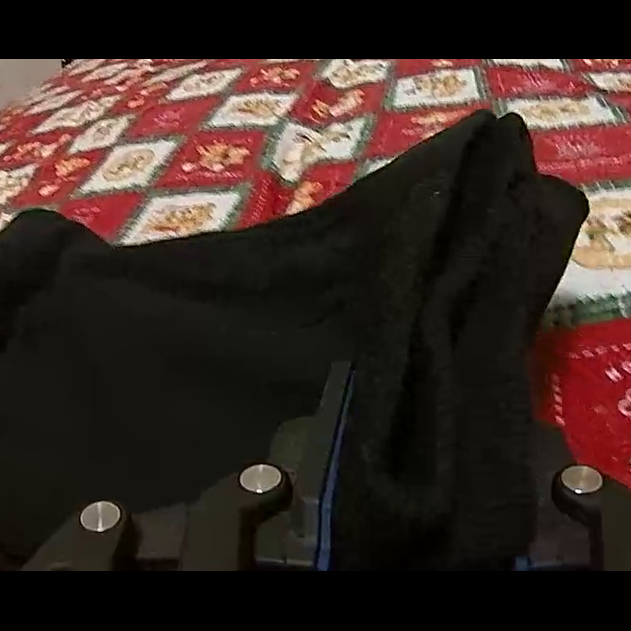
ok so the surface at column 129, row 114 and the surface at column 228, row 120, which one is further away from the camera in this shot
surface at column 129, row 114
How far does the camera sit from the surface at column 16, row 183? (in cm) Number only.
49.8
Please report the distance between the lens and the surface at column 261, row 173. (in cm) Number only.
38.2
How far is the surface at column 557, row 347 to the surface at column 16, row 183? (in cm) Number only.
54.0
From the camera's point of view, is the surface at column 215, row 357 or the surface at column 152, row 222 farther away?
surface at column 152, row 222
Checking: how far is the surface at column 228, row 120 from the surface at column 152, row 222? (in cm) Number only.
16.4
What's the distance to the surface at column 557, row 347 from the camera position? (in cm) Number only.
17.0
